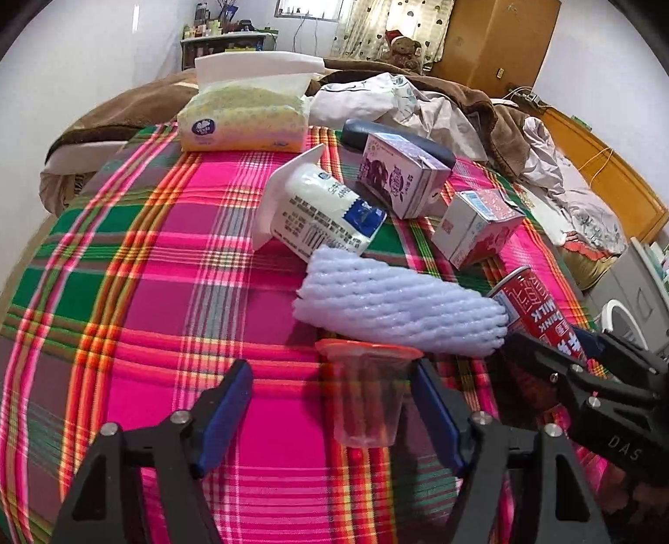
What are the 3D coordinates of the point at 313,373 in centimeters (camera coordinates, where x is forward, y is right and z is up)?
(12.2, -1.0, -4.8)

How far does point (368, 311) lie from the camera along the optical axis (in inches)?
4.70

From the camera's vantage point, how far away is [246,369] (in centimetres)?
10.3

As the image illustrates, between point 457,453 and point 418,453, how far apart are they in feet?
0.17

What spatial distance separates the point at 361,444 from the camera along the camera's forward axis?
10.3 centimetres

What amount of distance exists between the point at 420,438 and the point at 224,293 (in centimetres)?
12.9

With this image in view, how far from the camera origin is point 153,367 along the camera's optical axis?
0.338 feet

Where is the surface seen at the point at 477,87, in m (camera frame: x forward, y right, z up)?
(1.365, 0.999, 1.322)

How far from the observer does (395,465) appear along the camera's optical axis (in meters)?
0.10

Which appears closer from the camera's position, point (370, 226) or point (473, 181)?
point (370, 226)

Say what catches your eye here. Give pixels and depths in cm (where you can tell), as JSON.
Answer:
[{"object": "clear plastic cup", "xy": [364, 393]}, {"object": "pale lilac foam sleeve", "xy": [399, 306], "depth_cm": 12.2}, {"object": "white yoghurt cup", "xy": [320, 214], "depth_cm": 13.4}, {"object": "purple drink carton", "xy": [399, 175], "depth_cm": 19.5}]

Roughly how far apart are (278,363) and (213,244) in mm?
89

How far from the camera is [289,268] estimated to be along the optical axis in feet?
0.53

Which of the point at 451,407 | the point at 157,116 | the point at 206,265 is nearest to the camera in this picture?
the point at 451,407

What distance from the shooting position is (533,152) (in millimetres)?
725

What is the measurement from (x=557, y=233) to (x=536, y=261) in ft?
1.92

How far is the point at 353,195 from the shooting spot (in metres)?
0.14

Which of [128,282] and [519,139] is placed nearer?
[128,282]
